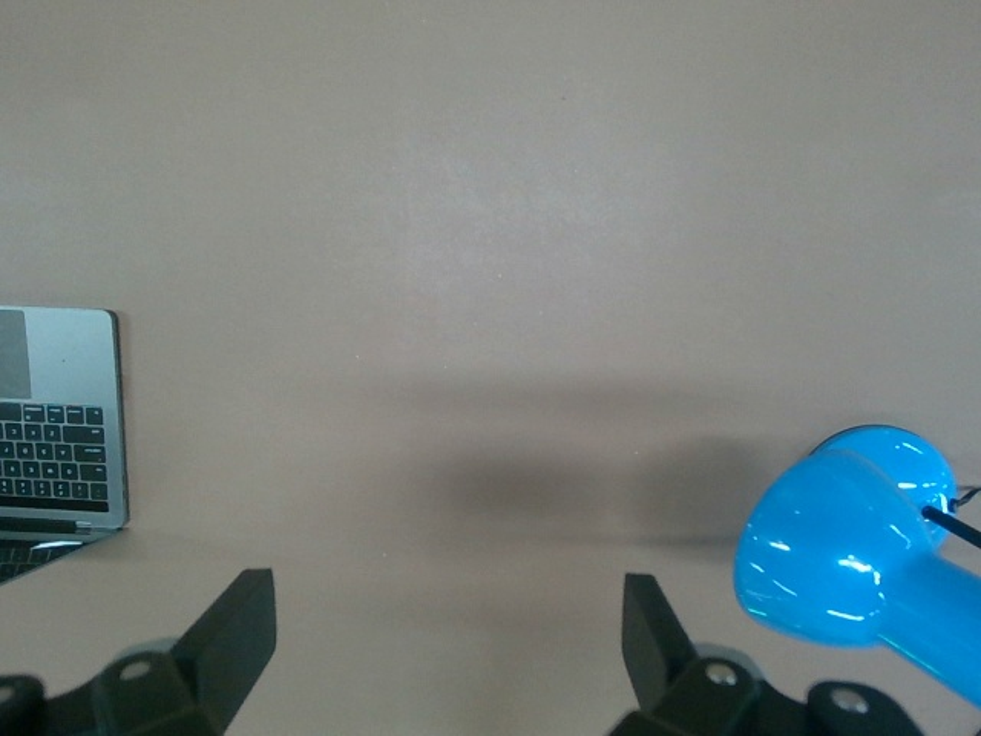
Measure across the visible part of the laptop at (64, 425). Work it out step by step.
True size ~ 23.1 cm
Opposite edges: (64, 308), (64, 554)
Size in the image = 554 - 308 = 246 px
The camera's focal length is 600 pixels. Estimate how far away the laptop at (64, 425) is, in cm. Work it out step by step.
Distance = focal length * true size / size in the image = 600 * 23.1 / 246 = 56.3 cm
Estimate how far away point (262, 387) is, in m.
0.550
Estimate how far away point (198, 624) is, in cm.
12.1
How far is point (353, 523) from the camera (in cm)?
56.4
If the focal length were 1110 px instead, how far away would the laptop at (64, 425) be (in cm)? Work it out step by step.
Distance = focal length * true size / size in the image = 1110 * 23.1 / 246 = 104.2 cm
